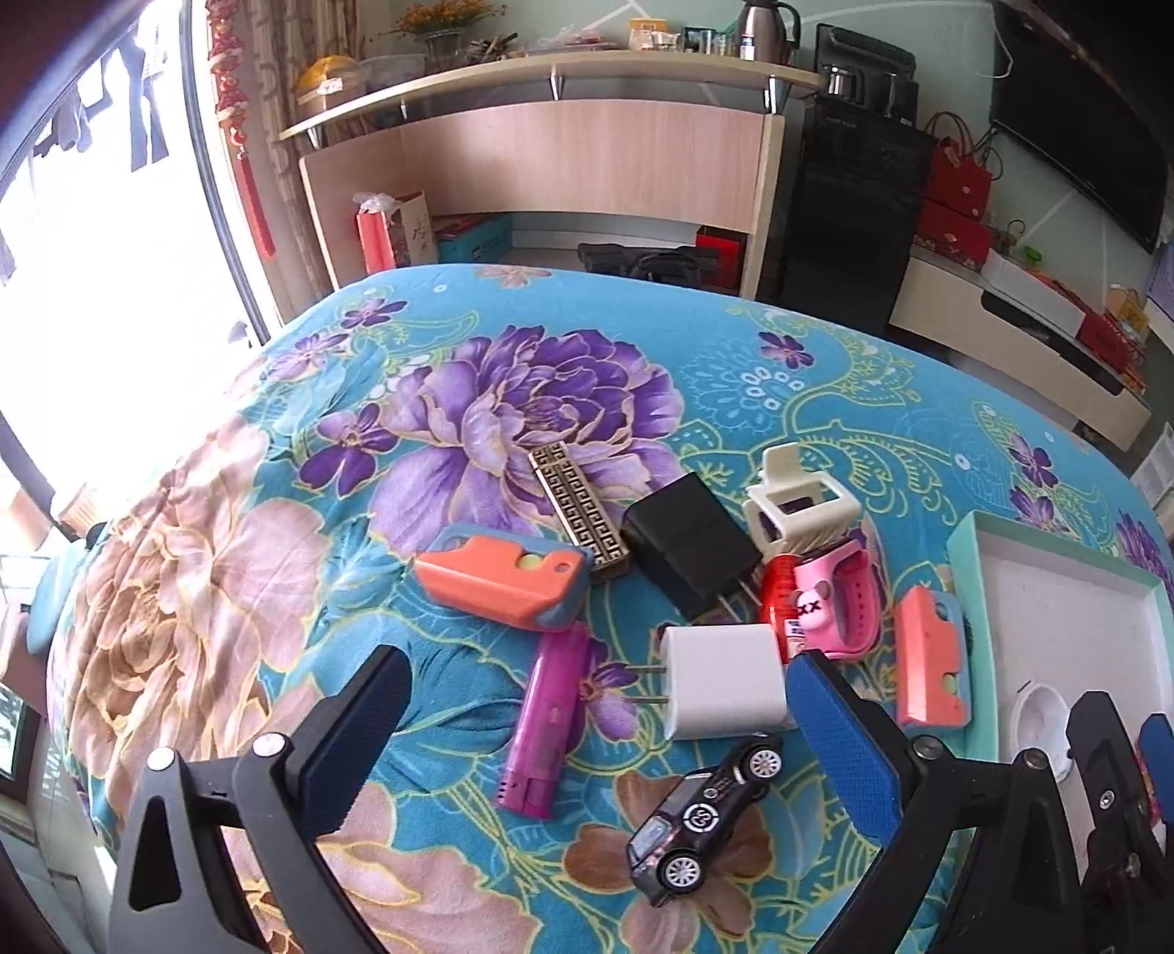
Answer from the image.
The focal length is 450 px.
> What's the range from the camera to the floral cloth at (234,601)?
Roughly 18.2 cm
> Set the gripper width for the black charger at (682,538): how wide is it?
Roughly 5.3 cm
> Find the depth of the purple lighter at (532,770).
Roughly 13.8 cm
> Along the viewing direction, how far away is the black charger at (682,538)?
Roughly 18.3 cm
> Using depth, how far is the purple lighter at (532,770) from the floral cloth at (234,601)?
Roughly 18.3 cm
